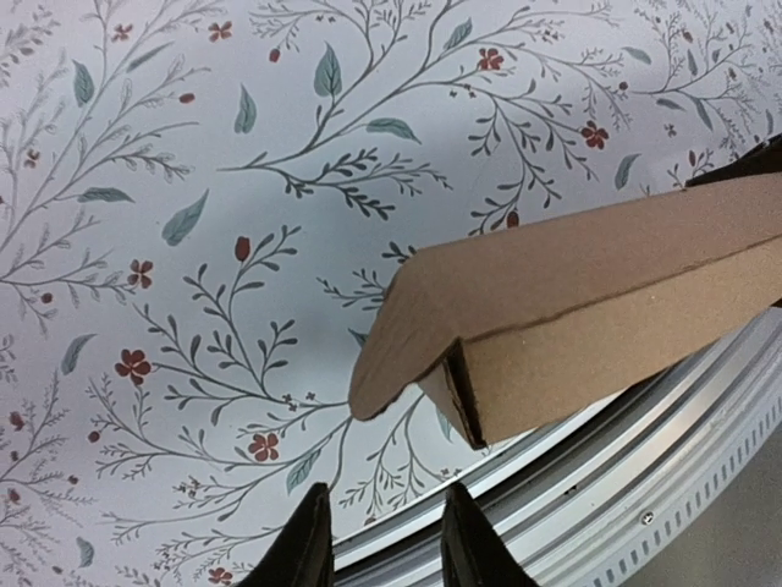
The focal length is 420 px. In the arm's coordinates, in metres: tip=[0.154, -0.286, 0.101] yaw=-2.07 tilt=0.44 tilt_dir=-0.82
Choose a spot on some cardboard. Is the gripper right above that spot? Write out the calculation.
Cardboard: at (522, 324)
Spot straight below the gripper: (356, 395)
Error right in the image ~ 0.037 m
Error up in the image ~ 0.043 m
Image right, in the arm's axes = (cos(yaw), sin(yaw)) = (cos(-2.07), sin(-2.07)) = (-0.479, -0.878)
Image up, in the arm's axes = (-sin(yaw), cos(yaw)) = (0.878, -0.479)
Move = error right * image right + error up * image up = 0.037 * (-0.479, -0.878) + 0.043 * (0.878, -0.479) = (0.020, -0.053) m
New position = tip + move = (0.154, -0.286) + (0.020, -0.053) = (0.174, -0.339) m
Distance to move = sqrt(0.020**2 + (-0.053)**2) = 0.057 m
Lined up (within 0.02 m)? 0.057 >= 0.02, so no
